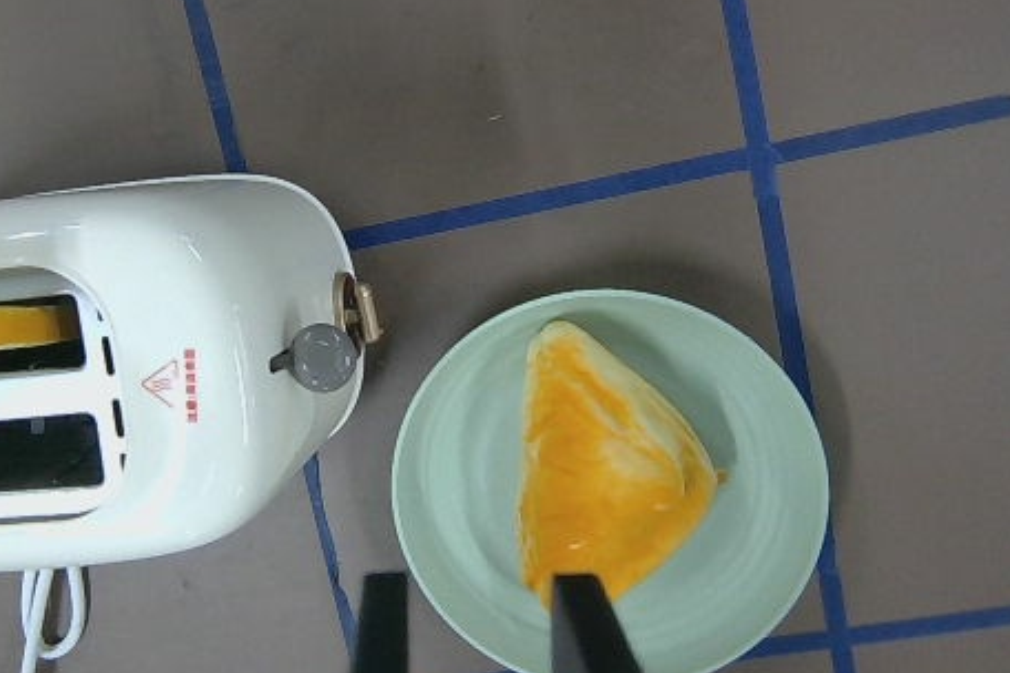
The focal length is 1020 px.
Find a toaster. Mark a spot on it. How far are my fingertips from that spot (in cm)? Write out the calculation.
Where the fingertips would meet: at (481, 644), depth ≈ 16.0 cm
Toaster: at (125, 441), depth ≈ 35.2 cm
Forward = object depth - fingertip depth = 35.2 - 16.0 = 19.2 cm
Right of the fingertips ≈ -11.0 cm
Down from the fingertips ≈ 0.3 cm
Straight-line distance = sqrt(forward^2 + right^2 + down^2) = sqrt(19.2^2 + (-11.0)^2 + 0.3^2) = 22.1 cm
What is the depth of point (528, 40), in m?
0.470
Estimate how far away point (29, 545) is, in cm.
35.7
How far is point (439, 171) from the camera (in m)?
0.487
